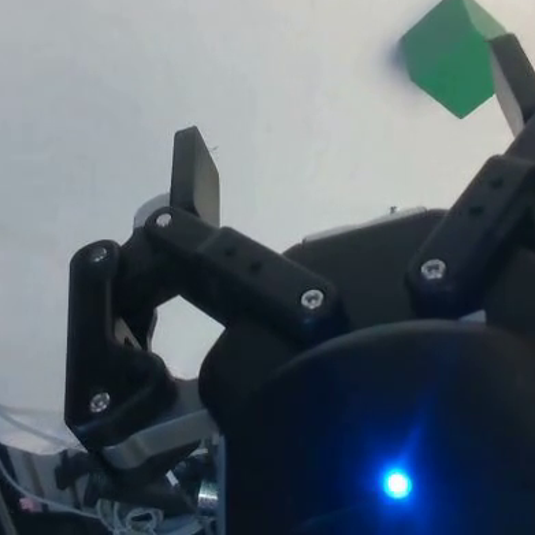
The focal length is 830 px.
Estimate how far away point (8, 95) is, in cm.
59.4
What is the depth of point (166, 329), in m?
0.773
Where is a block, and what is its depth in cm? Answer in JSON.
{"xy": [446, 49], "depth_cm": 50.9}
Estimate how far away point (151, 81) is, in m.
0.585
